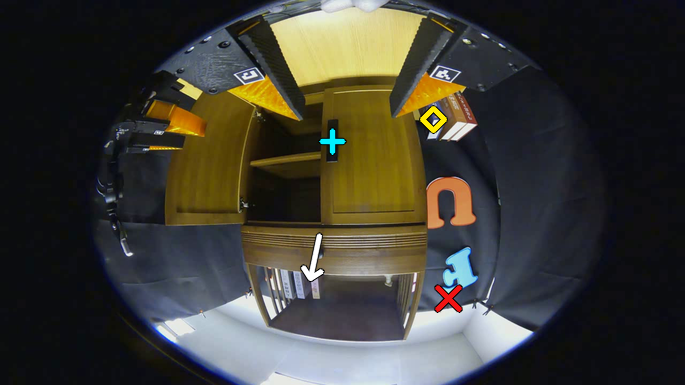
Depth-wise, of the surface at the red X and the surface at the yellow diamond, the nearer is the surface at the yellow diamond.
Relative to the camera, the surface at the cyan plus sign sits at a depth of 44.6 cm.
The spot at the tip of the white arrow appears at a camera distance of 64.8 cm.
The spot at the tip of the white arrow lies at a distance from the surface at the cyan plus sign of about 63.4 cm.
